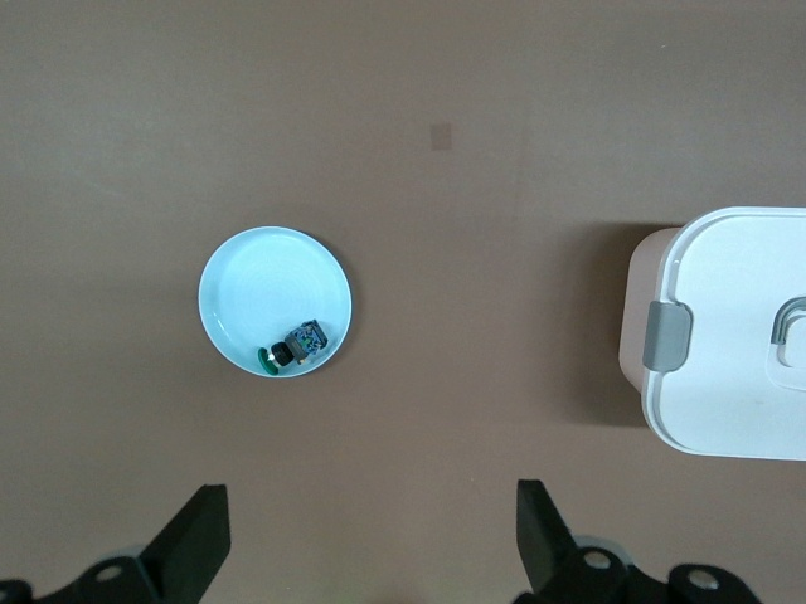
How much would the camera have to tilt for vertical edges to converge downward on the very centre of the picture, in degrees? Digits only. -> 10
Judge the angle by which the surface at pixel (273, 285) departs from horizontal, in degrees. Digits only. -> 1
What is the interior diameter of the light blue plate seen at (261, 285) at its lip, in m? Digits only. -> 0.173
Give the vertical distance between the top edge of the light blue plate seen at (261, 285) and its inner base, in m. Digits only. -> 0.014
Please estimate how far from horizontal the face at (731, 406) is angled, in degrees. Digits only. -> 2
